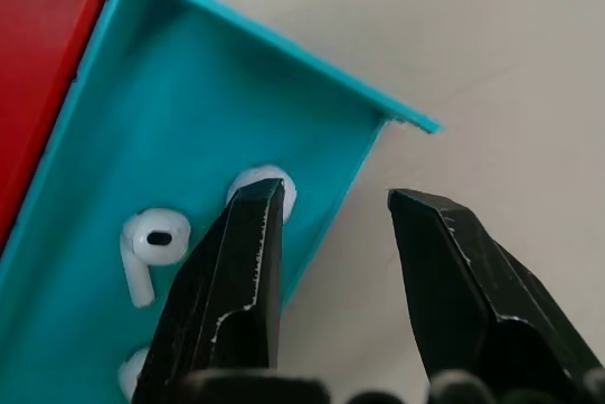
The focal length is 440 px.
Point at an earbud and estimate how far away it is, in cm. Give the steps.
Pixel: (154, 236)
Endpoints: (120, 234), (165, 264)
Span in the image = √((165 - 120)² + (264 - 234)²) = 54 px
Physical span ≈ 1.4 cm
Distance from the camera = focal length × physical span / span in the image = 440 × 1.4 / 54 = 11.4 cm
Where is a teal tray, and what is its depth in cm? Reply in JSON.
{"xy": [187, 96], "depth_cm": 11.1}
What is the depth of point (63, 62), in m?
0.09
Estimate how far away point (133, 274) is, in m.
0.12
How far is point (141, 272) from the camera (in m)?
0.12
